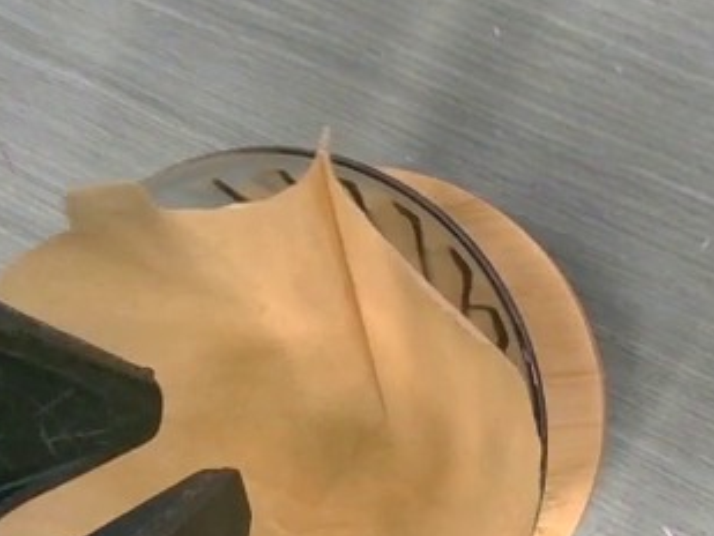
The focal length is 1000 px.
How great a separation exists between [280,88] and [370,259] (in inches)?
8.47

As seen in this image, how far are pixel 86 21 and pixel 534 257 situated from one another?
0.239 m

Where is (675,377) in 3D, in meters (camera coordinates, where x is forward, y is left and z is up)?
(0.321, -0.106, -0.036)

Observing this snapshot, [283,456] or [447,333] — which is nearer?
[447,333]

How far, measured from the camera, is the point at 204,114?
1.266 ft

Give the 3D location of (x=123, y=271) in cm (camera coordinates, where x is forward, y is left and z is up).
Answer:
(18.7, 4.1, -0.1)

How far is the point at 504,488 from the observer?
167 mm

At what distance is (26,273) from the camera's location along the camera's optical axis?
0.192 meters

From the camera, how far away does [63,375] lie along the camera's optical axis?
165 millimetres

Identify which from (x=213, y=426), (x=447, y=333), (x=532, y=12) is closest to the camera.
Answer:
(x=447, y=333)

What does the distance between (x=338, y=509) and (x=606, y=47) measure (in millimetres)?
200

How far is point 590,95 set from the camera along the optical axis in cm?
33.8

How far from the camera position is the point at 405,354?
189 mm

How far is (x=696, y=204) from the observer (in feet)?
1.061

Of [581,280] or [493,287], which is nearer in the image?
[493,287]

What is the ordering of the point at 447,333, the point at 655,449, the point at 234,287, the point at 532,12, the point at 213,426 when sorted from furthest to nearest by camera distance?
the point at 532,12, the point at 655,449, the point at 213,426, the point at 234,287, the point at 447,333

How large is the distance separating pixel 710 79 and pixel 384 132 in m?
0.113

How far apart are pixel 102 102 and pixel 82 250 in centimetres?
22.7

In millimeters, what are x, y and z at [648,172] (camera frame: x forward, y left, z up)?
(330, -98, 32)

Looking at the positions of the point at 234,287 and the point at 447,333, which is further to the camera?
the point at 234,287

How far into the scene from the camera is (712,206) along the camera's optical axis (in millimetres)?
321

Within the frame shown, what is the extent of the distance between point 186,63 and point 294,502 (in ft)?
0.726

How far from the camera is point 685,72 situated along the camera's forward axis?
1.077 ft
